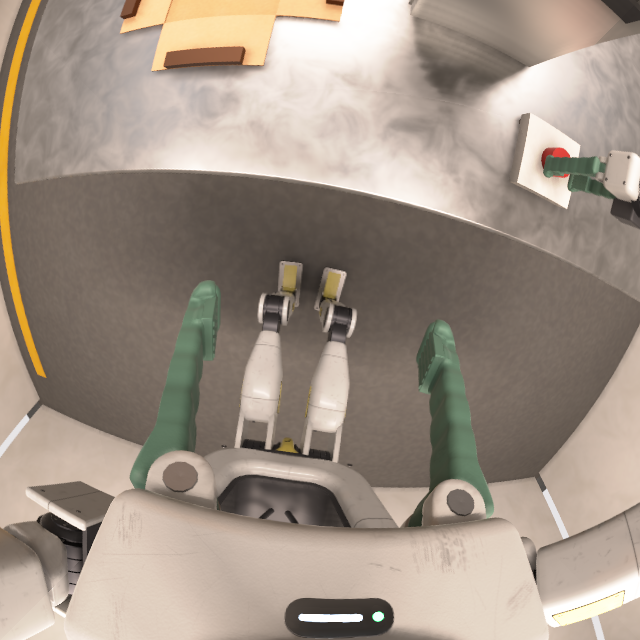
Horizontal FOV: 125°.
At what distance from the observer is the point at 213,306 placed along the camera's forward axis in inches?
5.67

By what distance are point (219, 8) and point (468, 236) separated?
4.416 feet

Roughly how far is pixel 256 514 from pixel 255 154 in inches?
26.48

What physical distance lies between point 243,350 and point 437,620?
162.2 cm

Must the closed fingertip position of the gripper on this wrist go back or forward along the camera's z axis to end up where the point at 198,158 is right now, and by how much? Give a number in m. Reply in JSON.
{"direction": "forward", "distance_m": 0.181}

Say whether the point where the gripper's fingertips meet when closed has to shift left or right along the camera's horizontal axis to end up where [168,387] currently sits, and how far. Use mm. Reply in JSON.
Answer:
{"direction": "left", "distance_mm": 55}

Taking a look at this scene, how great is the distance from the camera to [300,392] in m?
1.716

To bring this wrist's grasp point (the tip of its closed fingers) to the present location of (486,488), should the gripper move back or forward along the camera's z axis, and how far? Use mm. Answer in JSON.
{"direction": "back", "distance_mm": 104}

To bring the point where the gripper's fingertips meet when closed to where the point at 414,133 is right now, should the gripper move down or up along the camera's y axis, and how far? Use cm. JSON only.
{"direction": "up", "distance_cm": 26.1}

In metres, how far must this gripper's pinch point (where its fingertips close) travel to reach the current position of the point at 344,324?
0.705

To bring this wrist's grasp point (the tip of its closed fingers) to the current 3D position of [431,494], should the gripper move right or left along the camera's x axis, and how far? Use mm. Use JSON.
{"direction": "right", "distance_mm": 30}

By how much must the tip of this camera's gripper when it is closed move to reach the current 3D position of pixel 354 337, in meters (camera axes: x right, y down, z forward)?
(0.179, 0.090, 1.357)

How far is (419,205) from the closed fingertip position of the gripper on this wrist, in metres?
0.303

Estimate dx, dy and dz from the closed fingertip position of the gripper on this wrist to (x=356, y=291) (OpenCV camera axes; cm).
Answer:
(17.5, -14.0, 123.7)

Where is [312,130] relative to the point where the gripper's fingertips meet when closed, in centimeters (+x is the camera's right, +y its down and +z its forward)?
(-1.2, -25.9, 16.5)

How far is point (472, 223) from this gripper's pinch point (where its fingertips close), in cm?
35.2

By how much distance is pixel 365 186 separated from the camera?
14.86 inches

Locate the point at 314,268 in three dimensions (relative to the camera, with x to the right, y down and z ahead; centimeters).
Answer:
(-2.6, -24.1, 136.5)

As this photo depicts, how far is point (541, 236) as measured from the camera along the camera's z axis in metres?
0.393

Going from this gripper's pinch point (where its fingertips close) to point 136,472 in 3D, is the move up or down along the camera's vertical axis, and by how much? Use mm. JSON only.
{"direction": "down", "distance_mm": 39}
